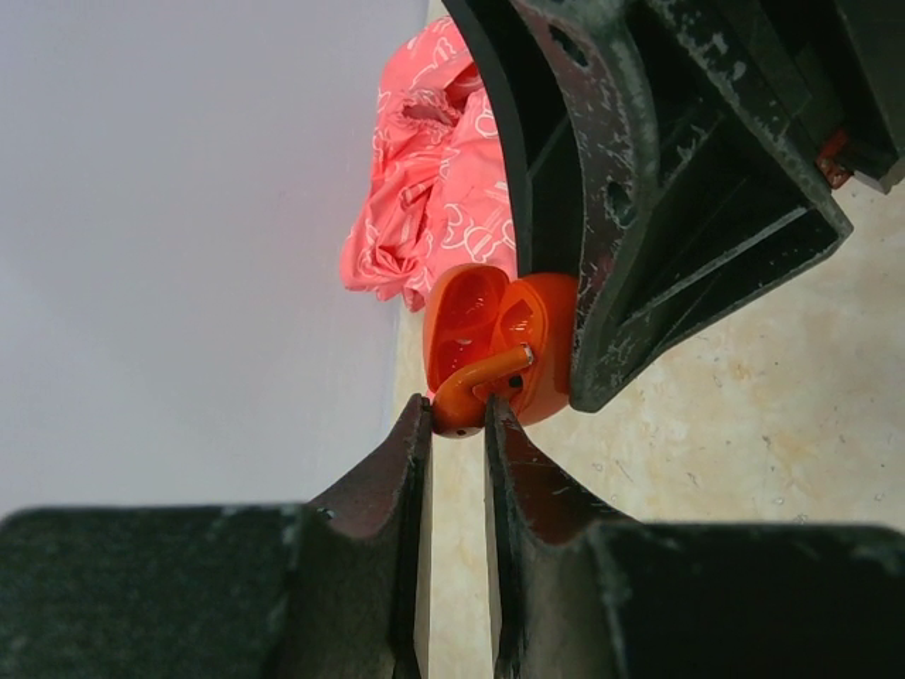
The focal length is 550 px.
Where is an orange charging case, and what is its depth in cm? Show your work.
Position in the image: (498, 333)
Edges: (423, 347), (568, 358)
Span in the image = sqrt((568 - 423)**2 + (358 - 347)**2) = 145 px
Physical span ~ 4.0 cm
Depth = focal length * physical span / span in the image = 550 * 4.0 / 145 = 15.2 cm
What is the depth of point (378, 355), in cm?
73.9
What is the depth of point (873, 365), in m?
0.251
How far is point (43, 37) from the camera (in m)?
0.533
